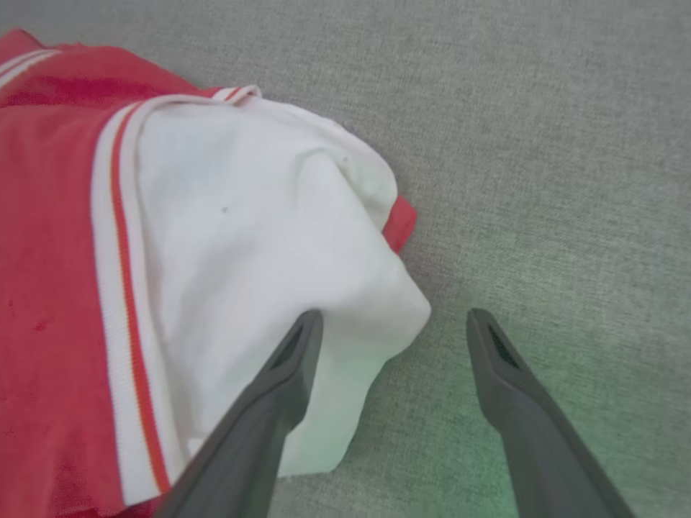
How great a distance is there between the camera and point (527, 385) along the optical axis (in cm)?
7.5

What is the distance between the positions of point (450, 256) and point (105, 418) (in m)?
0.117

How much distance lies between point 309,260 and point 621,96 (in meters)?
0.142

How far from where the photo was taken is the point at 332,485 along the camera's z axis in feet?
0.400

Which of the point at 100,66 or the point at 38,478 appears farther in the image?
the point at 100,66

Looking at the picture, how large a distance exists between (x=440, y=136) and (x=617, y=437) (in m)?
0.123

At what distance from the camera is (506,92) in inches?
5.55

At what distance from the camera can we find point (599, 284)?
114 millimetres

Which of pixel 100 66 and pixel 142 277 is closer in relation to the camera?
pixel 142 277

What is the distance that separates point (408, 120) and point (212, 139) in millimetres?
79

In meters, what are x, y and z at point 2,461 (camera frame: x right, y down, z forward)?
(-0.097, 0.058, 0.107)

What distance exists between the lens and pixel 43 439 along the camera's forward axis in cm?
10.6

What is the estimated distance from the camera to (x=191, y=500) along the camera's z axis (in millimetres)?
57

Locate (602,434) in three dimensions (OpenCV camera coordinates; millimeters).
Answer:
(82, 56, 104)

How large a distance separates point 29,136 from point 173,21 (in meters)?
0.116

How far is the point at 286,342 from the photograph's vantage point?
91mm

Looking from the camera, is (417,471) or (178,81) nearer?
(417,471)

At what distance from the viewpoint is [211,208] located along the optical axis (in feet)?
0.359

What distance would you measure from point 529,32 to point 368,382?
0.163m

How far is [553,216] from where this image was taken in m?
0.123

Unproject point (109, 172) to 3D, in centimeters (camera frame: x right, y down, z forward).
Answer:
(-6.8, -2.5, 10.9)
